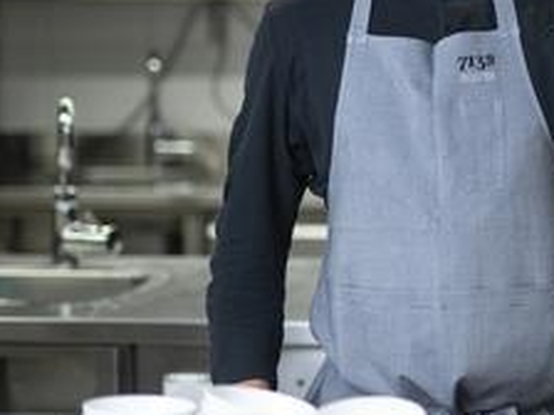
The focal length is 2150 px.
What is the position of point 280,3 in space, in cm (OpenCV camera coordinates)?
(1, -33, 347)

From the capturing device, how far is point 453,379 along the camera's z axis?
3.21 meters

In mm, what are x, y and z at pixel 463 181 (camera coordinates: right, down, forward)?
(281, -39, 3234)

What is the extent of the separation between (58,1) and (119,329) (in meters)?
3.09

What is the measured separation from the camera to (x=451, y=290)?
3219mm

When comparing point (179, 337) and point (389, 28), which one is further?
point (179, 337)

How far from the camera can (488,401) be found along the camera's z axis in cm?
327

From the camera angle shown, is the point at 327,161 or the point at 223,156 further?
the point at 223,156

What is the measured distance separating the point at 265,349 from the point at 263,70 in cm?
44

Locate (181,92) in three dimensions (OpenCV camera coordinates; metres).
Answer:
(-0.32, -0.39, 7.29)

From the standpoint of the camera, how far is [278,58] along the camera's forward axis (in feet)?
11.2

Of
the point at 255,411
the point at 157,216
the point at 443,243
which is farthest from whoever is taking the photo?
the point at 157,216

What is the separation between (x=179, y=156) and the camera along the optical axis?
7031 millimetres

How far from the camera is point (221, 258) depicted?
3.45 meters

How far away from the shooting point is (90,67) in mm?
7352

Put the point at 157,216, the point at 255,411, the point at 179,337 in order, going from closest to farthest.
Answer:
the point at 255,411
the point at 179,337
the point at 157,216

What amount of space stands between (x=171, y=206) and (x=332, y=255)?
126 inches

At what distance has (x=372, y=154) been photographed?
3284 millimetres

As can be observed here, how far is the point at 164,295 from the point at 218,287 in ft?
4.29

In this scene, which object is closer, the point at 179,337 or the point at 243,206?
the point at 243,206

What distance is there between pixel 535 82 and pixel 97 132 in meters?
4.13

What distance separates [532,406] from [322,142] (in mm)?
537

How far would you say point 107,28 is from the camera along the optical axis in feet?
24.1
